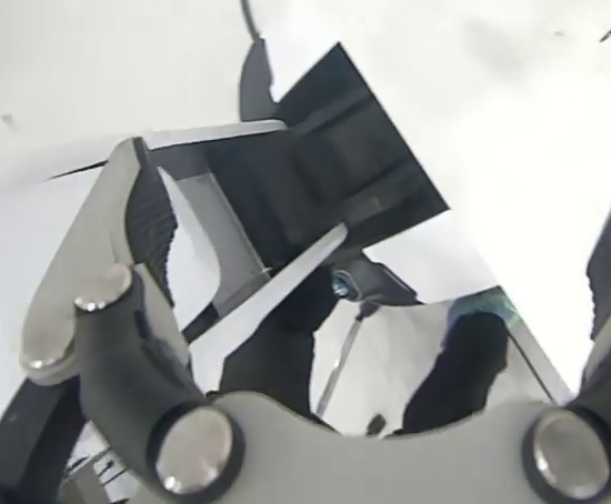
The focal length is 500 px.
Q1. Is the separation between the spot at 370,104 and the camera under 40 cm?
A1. nope

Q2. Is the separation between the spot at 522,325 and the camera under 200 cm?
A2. yep

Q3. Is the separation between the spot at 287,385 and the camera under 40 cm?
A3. nope

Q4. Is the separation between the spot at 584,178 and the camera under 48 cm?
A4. yep

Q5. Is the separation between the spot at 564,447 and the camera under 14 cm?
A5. yep

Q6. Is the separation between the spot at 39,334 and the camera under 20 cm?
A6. yep

